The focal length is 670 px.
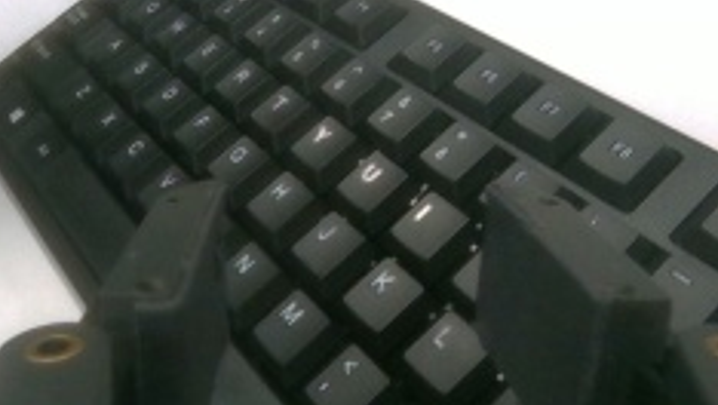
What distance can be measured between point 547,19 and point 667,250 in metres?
0.097

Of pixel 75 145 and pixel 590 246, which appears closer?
pixel 590 246

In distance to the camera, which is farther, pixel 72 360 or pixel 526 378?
pixel 526 378

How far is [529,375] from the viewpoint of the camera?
8.6 cm

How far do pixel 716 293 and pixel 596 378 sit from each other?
7.2cm

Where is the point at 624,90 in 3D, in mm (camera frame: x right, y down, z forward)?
(73, -31, 191)

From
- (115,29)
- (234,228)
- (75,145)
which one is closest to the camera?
(234,228)

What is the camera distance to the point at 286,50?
0.201 metres

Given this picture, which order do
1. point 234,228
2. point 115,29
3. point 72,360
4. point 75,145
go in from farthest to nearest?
1. point 115,29
2. point 75,145
3. point 234,228
4. point 72,360

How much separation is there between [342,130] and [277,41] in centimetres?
4.4

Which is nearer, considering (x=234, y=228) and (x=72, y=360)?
(x=72, y=360)

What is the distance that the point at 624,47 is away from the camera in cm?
20.0

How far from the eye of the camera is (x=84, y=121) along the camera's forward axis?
20.4 centimetres

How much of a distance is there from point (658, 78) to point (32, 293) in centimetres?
19.1

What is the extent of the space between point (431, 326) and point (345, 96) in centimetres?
6.8

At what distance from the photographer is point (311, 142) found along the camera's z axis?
6.84 inches

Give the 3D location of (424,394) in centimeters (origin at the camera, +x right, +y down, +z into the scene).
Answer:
(1.3, 3.8, 13.6)

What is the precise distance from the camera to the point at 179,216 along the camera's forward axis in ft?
0.282

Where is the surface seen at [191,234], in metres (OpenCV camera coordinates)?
(-0.021, 0.004, 0.081)

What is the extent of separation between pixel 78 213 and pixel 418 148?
97 mm

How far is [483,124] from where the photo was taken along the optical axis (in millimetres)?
170

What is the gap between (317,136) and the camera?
0.174 m

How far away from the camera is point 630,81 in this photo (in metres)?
0.193
